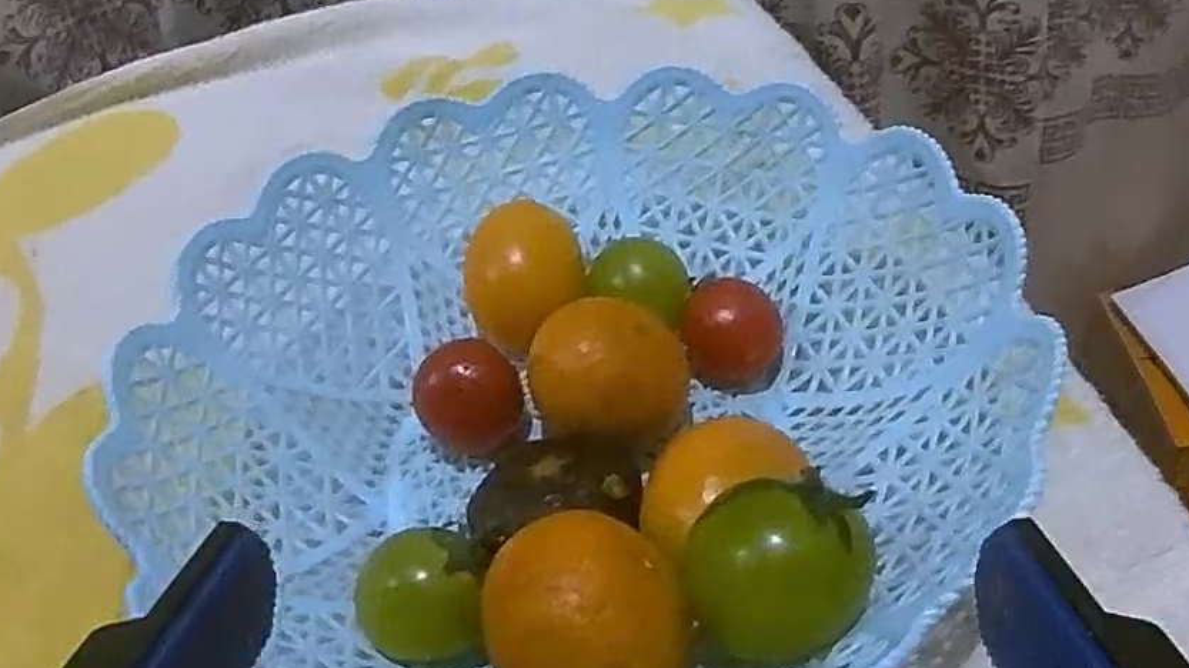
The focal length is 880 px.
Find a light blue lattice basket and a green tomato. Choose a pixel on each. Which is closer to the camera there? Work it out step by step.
Light blue lattice basket: at (266, 410), depth ~ 21.6 cm
Green tomato: at (772, 558), depth ~ 13.7 cm
Depths: 13.7 < 21.6
Closer to the camera: green tomato
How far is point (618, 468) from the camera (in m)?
0.185
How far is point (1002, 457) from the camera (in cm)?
15.3
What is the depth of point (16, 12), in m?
0.500
